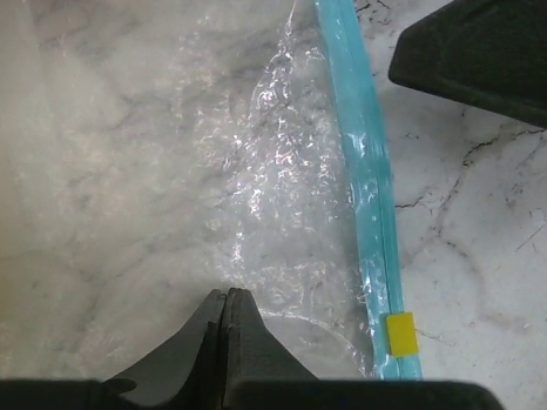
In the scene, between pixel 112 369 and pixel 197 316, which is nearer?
pixel 197 316

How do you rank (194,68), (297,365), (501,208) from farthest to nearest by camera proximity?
(501,208), (194,68), (297,365)

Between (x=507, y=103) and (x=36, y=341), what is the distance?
0.142 m

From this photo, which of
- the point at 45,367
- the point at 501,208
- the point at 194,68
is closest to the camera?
the point at 45,367

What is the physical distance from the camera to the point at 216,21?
157 mm

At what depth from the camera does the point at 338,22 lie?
0.168 metres

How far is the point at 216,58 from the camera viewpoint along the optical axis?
156mm

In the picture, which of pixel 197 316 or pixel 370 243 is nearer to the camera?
pixel 197 316

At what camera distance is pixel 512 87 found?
10.5 centimetres

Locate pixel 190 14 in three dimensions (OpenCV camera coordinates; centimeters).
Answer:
(-2.7, -6.2, 15.5)

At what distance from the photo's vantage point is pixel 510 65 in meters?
0.105

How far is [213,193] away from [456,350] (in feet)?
0.355

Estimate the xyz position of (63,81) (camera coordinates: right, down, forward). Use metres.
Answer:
(-0.065, -0.038, 0.142)

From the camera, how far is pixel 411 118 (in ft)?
0.572

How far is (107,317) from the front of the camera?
0.139m

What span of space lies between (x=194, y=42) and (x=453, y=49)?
0.083 meters

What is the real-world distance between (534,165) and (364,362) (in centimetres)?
10.4

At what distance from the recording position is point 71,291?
13.7cm

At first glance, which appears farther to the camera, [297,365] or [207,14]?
[207,14]

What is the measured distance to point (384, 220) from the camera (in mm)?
165

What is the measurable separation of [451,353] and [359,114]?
0.095 meters

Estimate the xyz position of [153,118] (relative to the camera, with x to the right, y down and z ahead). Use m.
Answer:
(-0.039, -0.028, 0.149)

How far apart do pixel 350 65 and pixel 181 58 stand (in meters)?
0.059
